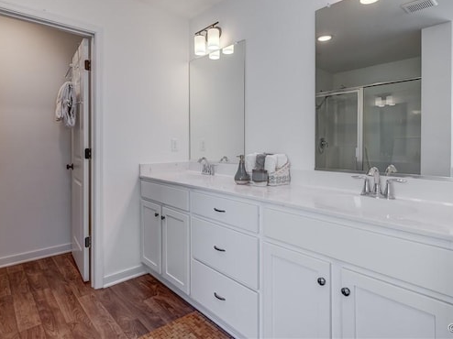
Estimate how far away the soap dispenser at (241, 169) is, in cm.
195.3
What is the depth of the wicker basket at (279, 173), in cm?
186.7
